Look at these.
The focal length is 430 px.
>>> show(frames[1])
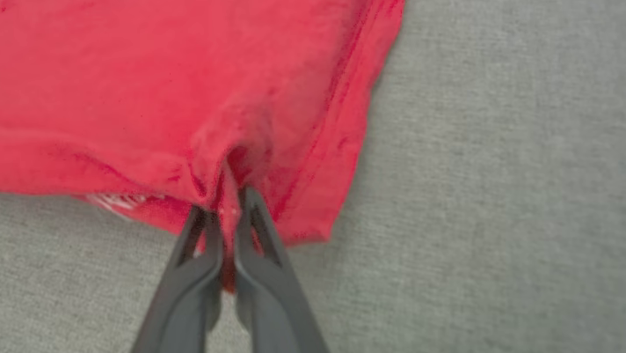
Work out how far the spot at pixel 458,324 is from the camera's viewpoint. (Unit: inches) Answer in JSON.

{"value_in": 6.2}

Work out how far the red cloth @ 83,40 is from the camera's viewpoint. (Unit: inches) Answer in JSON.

{"value_in": 8.3}

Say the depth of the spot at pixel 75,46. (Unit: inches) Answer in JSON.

{"value_in": 8.3}

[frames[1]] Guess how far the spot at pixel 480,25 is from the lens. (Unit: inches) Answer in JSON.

{"value_in": 8.9}

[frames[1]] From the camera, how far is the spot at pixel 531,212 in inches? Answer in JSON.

{"value_in": 7.0}

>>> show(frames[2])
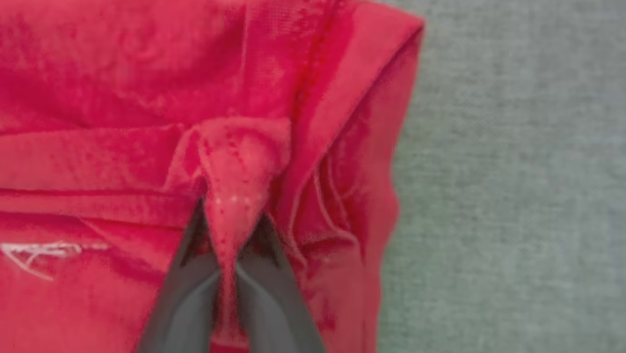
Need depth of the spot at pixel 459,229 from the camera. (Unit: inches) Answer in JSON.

{"value_in": 4.3}

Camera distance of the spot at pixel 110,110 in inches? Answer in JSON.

{"value_in": 3.5}

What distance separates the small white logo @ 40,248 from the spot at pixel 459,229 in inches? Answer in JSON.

{"value_in": 4.0}

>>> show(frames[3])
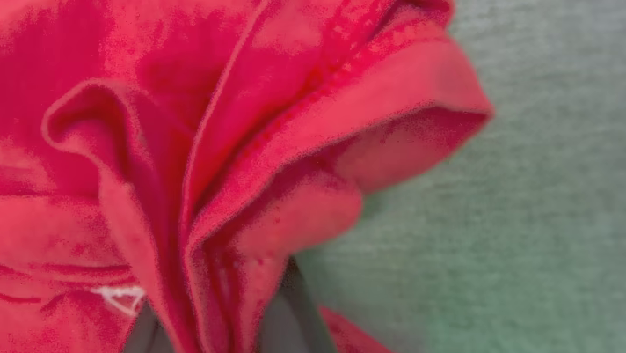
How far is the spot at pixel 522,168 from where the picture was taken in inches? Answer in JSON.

{"value_in": 3.6}

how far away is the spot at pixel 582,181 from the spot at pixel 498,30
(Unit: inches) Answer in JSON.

{"value_in": 1.3}

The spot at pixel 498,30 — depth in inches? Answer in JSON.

{"value_in": 3.6}

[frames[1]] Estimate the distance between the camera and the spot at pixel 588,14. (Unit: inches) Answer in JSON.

{"value_in": 9.1}

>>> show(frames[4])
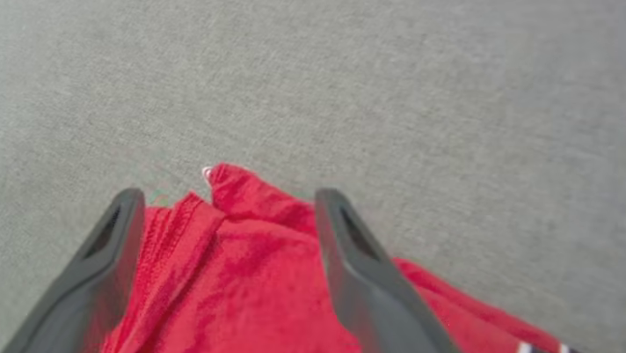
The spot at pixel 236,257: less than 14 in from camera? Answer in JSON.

{"value": true}

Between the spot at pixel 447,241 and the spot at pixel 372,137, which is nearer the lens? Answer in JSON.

{"value": "spot at pixel 447,241"}

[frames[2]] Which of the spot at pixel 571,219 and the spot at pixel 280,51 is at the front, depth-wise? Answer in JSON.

{"value": "spot at pixel 280,51"}

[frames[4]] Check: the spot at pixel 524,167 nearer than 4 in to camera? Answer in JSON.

{"value": false}

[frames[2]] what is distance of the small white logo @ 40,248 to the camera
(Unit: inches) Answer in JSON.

{"value_in": 3.7}

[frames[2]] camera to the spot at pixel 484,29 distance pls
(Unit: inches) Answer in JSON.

{"value_in": 4.3}

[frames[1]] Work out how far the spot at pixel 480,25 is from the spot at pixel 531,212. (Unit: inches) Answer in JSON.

{"value_in": 3.8}

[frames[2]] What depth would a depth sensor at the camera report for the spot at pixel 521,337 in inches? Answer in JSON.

{"value_in": 4.5}

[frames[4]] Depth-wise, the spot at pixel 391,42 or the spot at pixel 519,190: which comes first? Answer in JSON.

{"value": "spot at pixel 519,190"}

